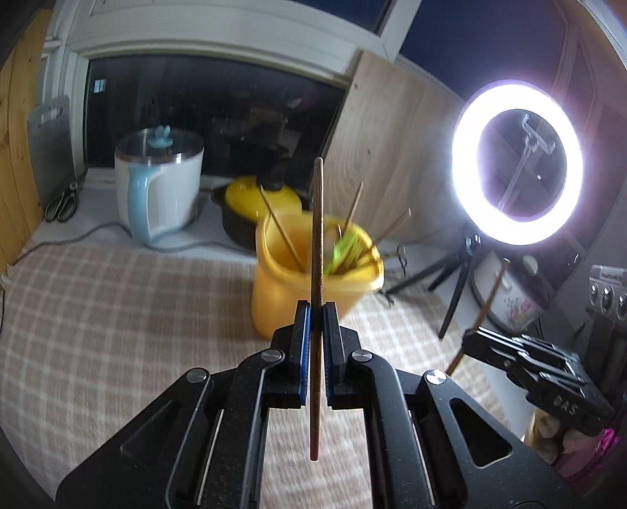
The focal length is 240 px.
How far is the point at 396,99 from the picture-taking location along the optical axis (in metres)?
0.426

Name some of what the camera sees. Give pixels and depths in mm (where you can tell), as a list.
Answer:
- glowing ring light (517, 161)
- white-and-blue electric kettle (160, 188): 311 mm
- checked beige tablecloth (117, 313): 240 mm

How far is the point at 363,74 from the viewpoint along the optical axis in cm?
38.1

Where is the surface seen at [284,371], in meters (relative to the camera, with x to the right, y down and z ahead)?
(-0.010, 0.042, 0.075)

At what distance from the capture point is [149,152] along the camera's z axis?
0.964ft

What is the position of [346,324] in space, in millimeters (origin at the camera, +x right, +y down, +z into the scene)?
(52, 124, 377)

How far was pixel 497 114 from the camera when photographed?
234mm

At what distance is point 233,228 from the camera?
400 mm

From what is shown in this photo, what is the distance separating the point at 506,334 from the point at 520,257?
0.230 m

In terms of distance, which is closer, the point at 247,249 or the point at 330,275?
the point at 330,275

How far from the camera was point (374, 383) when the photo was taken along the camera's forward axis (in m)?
0.064

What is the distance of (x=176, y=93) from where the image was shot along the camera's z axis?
0.383 metres

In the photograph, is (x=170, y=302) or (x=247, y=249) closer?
(x=170, y=302)

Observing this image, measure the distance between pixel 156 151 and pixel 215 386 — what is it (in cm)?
37.8

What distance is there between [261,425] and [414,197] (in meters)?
0.639

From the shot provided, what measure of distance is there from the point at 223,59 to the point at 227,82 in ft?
0.187

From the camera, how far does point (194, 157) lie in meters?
0.341

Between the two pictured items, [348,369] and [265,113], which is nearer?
[348,369]
